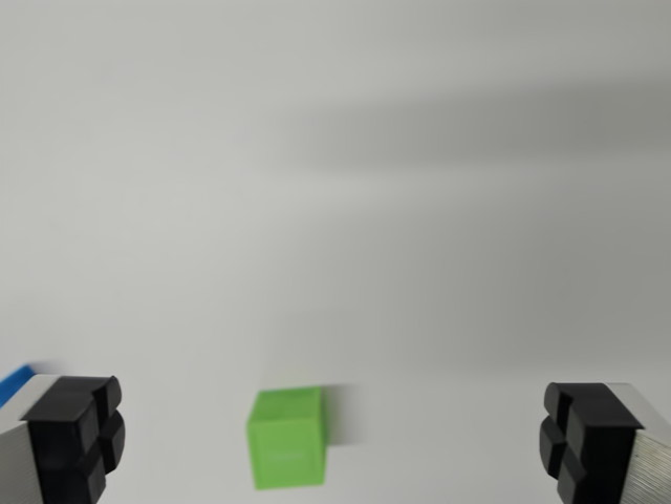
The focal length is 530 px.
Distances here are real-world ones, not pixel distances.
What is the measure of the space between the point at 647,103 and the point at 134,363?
1.438ft

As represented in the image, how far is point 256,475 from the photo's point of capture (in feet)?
1.290

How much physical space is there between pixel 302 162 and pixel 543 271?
0.202m

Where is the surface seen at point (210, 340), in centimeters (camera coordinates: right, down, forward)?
(-10.8, 7.0, 43.0)

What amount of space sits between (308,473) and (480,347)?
0.538 ft

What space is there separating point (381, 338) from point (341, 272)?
6.3 cm

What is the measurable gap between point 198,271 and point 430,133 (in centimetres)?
20.6

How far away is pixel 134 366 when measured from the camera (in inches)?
17.23

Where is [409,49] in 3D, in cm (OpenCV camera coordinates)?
(4.6, -14.4, 37.7)

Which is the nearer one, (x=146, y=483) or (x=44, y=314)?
(x=44, y=314)

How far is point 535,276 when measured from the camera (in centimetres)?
41.1

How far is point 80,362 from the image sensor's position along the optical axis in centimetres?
43.9

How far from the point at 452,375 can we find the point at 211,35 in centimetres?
31.6

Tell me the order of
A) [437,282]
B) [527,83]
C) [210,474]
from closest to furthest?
[527,83] < [437,282] < [210,474]

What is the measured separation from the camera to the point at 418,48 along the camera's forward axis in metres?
0.377

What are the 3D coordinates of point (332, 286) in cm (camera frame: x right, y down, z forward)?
(-0.9, 2.5, 41.7)

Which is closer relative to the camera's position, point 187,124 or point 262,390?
point 187,124

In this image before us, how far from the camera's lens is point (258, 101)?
0.388 m

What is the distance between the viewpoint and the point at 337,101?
0.386m

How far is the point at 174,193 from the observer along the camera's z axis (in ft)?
1.327

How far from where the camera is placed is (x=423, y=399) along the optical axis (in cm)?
43.6

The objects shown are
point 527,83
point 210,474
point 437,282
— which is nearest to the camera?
point 527,83

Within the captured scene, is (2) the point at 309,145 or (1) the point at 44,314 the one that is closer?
(2) the point at 309,145
